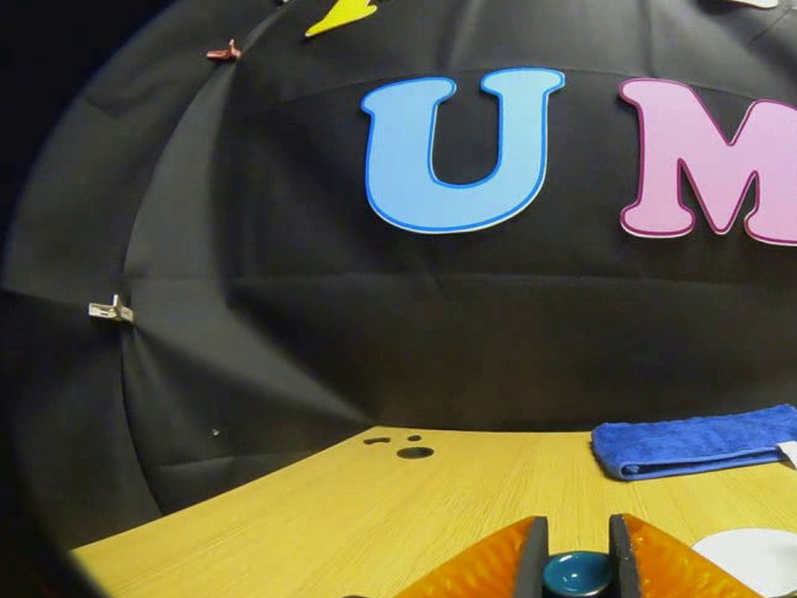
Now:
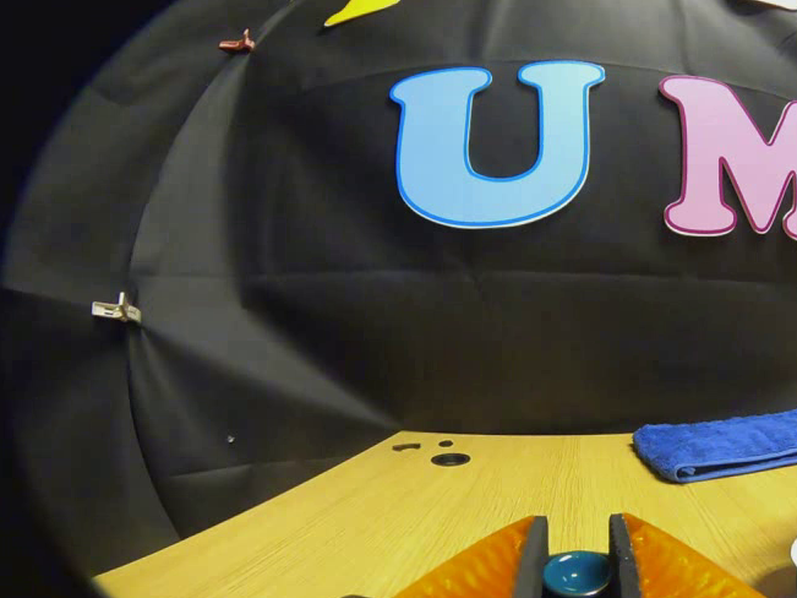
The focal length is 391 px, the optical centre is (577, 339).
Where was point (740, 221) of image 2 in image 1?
[698, 222]
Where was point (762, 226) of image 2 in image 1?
[721, 226]
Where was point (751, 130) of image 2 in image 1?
[712, 131]
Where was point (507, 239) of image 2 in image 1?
[468, 243]
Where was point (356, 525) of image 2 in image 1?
[317, 508]
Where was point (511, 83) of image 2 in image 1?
[474, 92]
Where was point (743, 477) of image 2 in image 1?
[689, 477]
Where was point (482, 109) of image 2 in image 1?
[446, 118]
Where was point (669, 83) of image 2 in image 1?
[628, 87]
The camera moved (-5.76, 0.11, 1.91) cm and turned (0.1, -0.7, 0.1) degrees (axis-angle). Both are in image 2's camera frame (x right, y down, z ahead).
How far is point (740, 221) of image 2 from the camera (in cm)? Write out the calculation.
Match in image 1: (698, 222)
Lens distortion: too large to triangulate
Depth by eye: about 56.9 cm
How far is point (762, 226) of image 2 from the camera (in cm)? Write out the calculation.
Match in image 1: (721, 226)
Lens distortion: too large to triangulate
Depth by eye: about 57.1 cm
